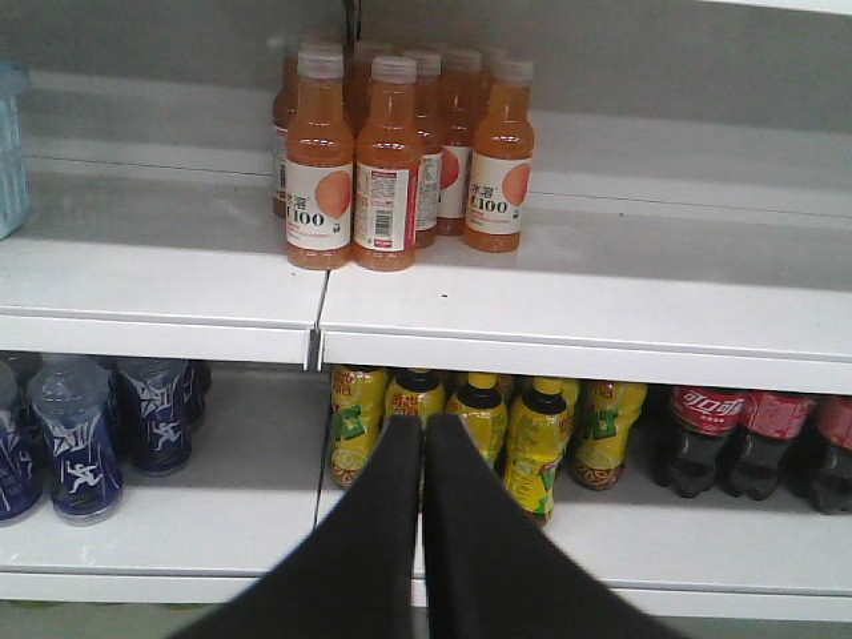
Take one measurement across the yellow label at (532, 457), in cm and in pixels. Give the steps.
Actual size ≈ 5.4 cm
Edges: (507, 452), (558, 463)
Size in pixels = √((558 - 507)² + (463 - 452)²) = 52 px
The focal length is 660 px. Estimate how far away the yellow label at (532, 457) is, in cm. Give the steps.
Depth = focal length × actual size / size in pixels = 660 × 5.4 / 52 = 68.5 cm
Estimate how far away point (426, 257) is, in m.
0.694
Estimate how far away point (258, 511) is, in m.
0.755
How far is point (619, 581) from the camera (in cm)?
71.6
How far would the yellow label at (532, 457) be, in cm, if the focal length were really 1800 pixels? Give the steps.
Depth = focal length × actual size / size in pixels = 1800 × 5.4 / 52 = 186.9 cm
